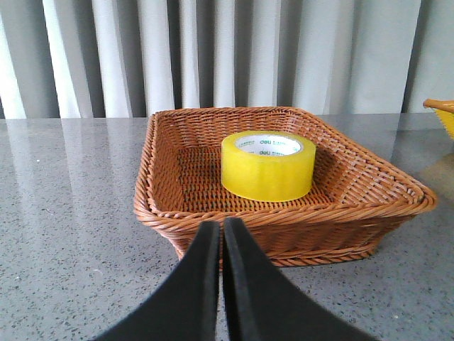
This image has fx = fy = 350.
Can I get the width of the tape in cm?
10.4 centimetres
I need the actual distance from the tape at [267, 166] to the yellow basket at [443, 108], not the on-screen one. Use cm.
37.1 centimetres
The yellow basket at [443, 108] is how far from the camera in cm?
56.1 centimetres
